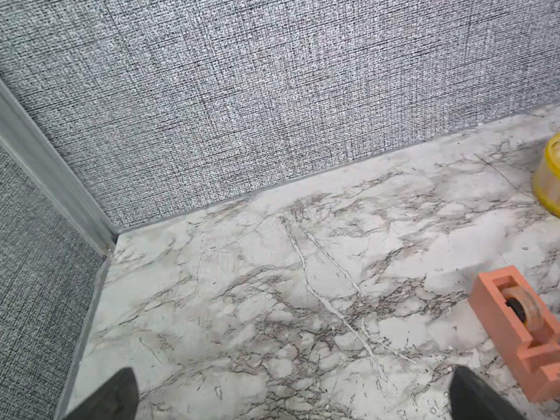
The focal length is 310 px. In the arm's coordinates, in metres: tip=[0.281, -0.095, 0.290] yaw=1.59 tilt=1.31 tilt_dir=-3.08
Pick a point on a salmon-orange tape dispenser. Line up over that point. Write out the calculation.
Salmon-orange tape dispenser: at (524, 332)
Where the gripper would land: below the picture
Offset right in the picture ≈ 0.193 m
Offset up in the picture ≈ 0.109 m
Picture right, in the arm's axes = (cos(yaw), sin(yaw)) = (cos(1.59), sin(1.59)) = (-0.019, 1.000)
Picture up, in the arm's axes = (-sin(yaw), cos(yaw)) = (-1.000, -0.019)
Move = offset right * picture right + offset up * picture up = 0.193 * (-0.019, 1.000) + 0.109 * (-1.000, -0.019) = (-0.113, 0.191) m
Goal = tip + move = (0.281, -0.095) + (-0.113, 0.191) = (0.168, 0.096) m
Distance to move = sqrt((-0.113)^2 + 0.191^2) = 0.222 m
Already lined up (within 0.02 m)? 0.222 >= 0.02, so no
